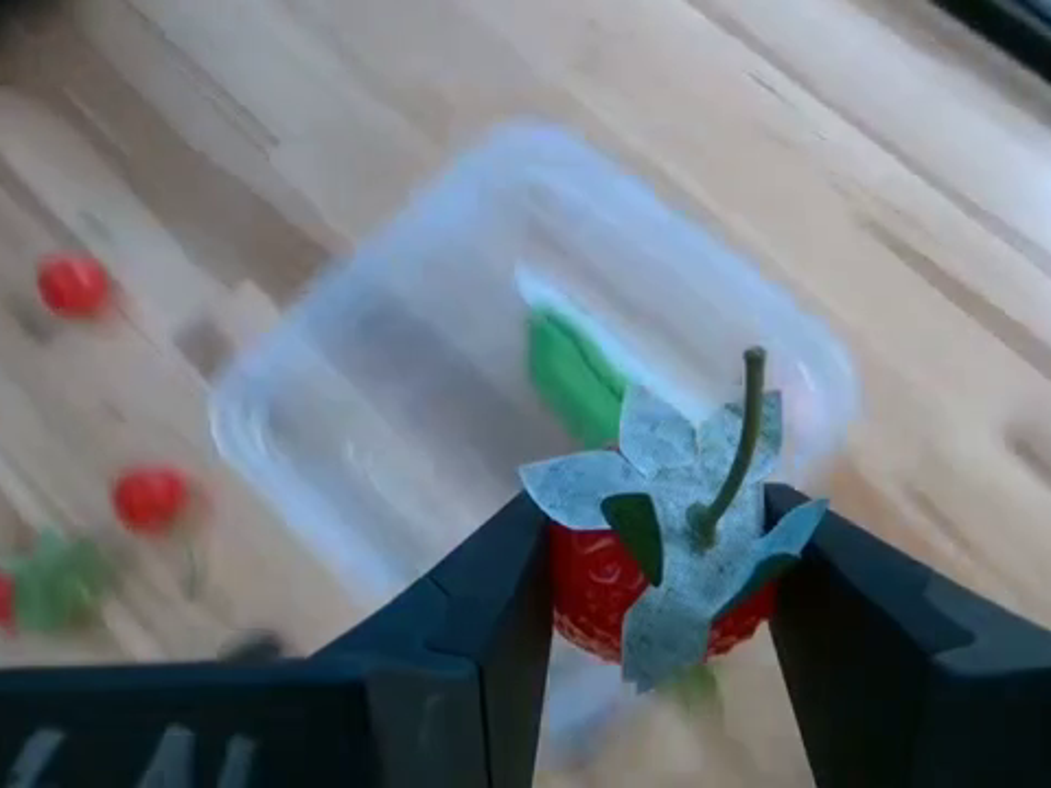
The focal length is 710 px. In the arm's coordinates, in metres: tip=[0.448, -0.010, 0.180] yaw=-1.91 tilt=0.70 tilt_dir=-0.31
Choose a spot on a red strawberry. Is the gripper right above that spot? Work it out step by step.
Red strawberry: at (638, 557)
Where the gripper would land: (667, 517)
Error right in the image: about -0.006 m
Error up in the image: about -0.008 m
Image right, in the arm's axes = (cos(yaw), sin(yaw)) = (cos(-1.91), sin(-1.91)) = (-0.333, -0.943)
Image up, in the arm's axes = (-sin(yaw), cos(yaw)) = (0.943, -0.333)
Move = error right * image right + error up * image up = -0.006 * (-0.333, -0.943) + (-0.008) * (0.943, -0.333) = (-0.006, 0.008) m
New position = tip + move = (0.448, -0.010) + (-0.006, 0.008) = (0.442, -0.002) m
Length of the move = sqrt((-0.006)^2 + 0.008^2) = 0.010 m
Lined up (within 0.02 m)? 0.010 < 0.02, so yes
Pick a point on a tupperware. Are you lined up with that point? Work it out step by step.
Tupperware: at (388, 375)
Where the gripper would land: (667, 517)
Error right in the image: about -0.108 m
Error up in the image: about 0.092 m
Image right, in the arm's axes = (cos(yaw), sin(yaw)) = (cos(-1.91), sin(-1.91)) = (-0.333, -0.943)
Image up, in the arm's axes = (-sin(yaw), cos(yaw)) = (0.943, -0.333)
Move = error right * image right + error up * image up = -0.108 * (-0.333, -0.943) + 0.092 * (0.943, -0.333) = (0.123, 0.071) m
New position = tip + move = (0.448, -0.010) + (0.123, 0.071) = (0.571, 0.061) m
Length of the move = sqrt(0.123^2 + 0.071^2) = 0.142 m
Lined up (within 0.02 m)? 0.142 >= 0.02, so no
